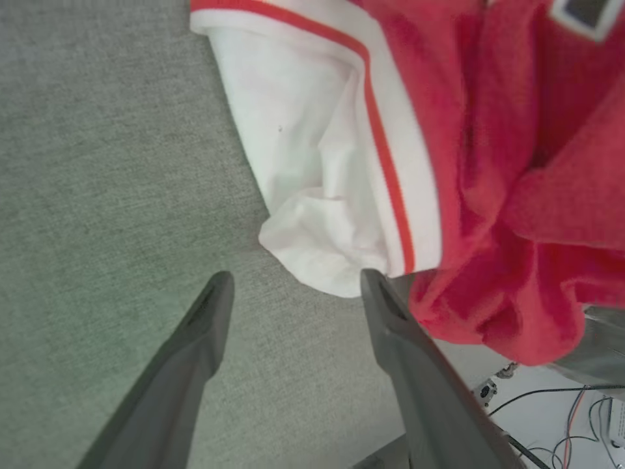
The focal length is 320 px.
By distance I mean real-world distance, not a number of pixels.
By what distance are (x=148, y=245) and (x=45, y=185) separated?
35 millimetres

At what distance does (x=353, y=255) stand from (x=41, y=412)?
0.416ft

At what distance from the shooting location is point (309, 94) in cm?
11.3

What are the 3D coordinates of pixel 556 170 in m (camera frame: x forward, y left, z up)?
(0.078, -0.059, 0.015)

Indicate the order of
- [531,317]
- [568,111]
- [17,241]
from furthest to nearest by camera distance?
[531,317] > [17,241] > [568,111]

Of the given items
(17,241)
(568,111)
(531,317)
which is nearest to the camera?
(568,111)

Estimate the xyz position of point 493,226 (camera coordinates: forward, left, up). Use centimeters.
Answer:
(11.8, -6.6, 0.3)

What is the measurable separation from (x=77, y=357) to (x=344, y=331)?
0.374 feet

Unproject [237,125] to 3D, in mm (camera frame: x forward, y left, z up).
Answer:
(113, 26, 38)

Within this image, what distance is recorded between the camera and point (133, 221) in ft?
0.357

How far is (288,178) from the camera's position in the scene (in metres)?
0.119

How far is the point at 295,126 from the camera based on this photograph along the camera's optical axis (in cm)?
11.4

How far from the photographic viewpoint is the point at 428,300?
0.149 meters

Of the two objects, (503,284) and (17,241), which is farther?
(503,284)

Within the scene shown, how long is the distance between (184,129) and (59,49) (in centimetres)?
4.1

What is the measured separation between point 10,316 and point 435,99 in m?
0.148

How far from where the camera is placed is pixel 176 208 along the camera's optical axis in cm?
11.4

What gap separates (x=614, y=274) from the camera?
106 mm

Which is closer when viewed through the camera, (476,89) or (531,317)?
(476,89)

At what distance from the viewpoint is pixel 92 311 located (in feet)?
0.355

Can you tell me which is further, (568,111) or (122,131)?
(122,131)

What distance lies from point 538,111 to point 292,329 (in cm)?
11.9

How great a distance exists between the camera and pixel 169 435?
2.29 inches
